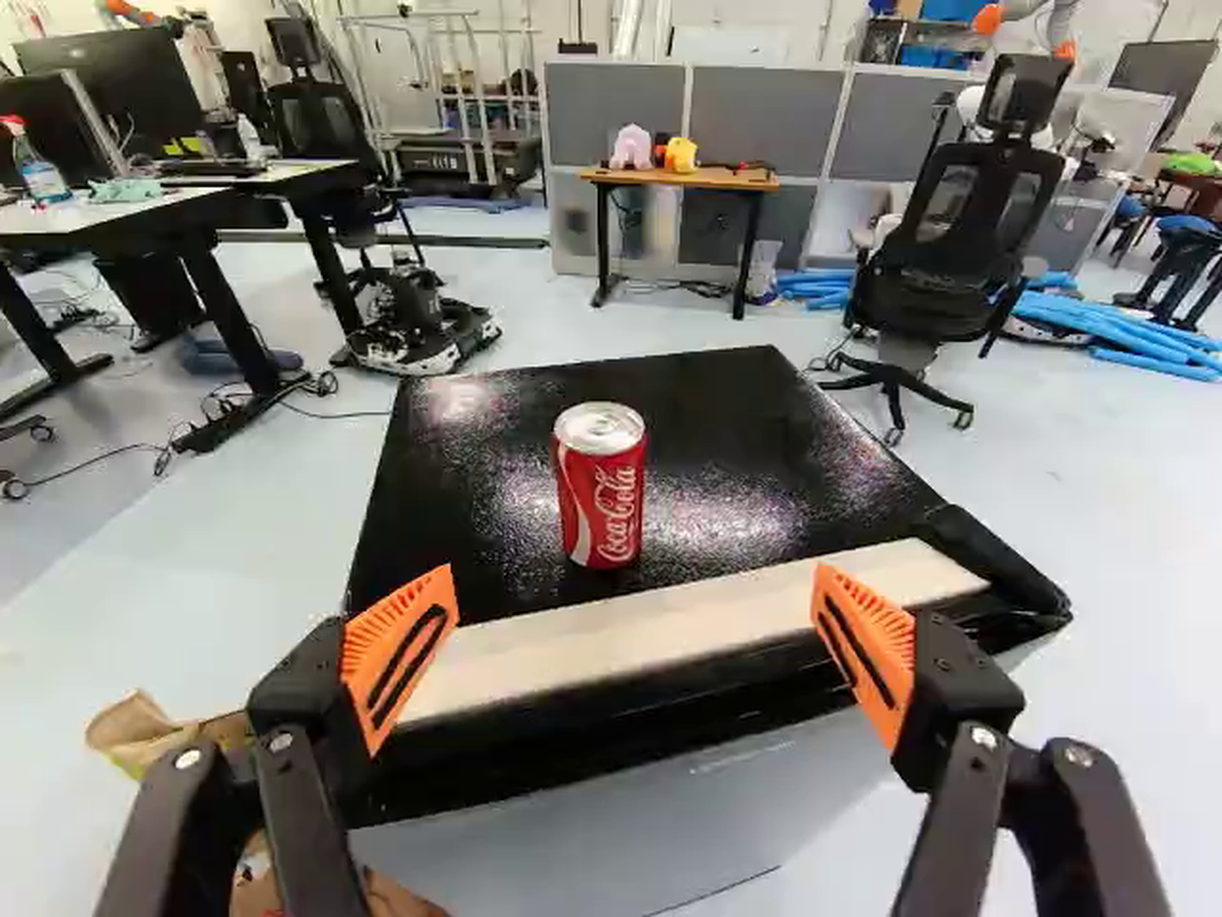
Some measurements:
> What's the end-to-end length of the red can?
about 11.3 centimetres
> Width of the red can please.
about 5.3 centimetres
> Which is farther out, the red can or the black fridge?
the black fridge
